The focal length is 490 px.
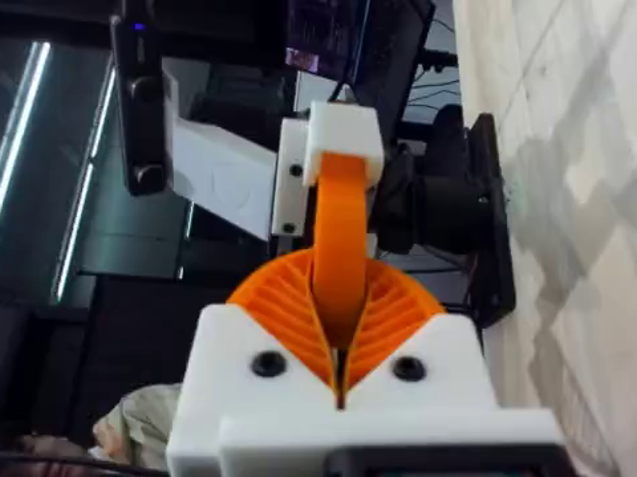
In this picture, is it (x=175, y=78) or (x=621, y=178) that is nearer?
(x=621, y=178)

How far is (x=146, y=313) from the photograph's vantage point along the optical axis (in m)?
1.733

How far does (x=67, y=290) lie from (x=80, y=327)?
94.7 centimetres

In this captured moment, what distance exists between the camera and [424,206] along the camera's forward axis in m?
0.418

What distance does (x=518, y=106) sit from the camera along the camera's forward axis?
412mm

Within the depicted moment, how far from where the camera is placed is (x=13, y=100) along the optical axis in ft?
9.997

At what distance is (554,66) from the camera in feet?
1.175

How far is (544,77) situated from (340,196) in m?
0.295

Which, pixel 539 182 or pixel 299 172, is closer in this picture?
pixel 299 172

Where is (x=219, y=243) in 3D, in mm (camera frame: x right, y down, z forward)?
(-681, 31, 3357)

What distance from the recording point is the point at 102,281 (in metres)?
1.750

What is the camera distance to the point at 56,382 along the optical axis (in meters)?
2.063

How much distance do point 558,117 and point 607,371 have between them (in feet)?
0.590

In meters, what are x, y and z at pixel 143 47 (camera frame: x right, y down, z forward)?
(-0.109, -0.120, 0.303)

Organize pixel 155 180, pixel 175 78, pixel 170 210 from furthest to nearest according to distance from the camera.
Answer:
pixel 170 210, pixel 155 180, pixel 175 78

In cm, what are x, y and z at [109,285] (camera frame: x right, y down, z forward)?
(-74.6, 16.8, 174.9)

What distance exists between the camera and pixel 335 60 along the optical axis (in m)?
1.182

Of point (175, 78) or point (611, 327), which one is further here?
point (175, 78)

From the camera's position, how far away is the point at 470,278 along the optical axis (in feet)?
1.495

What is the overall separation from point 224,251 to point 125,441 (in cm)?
244.2

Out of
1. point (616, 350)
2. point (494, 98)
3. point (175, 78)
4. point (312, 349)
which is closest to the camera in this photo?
point (312, 349)

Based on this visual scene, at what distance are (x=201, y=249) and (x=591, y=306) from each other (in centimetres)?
318.3

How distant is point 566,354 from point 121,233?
3.248 metres
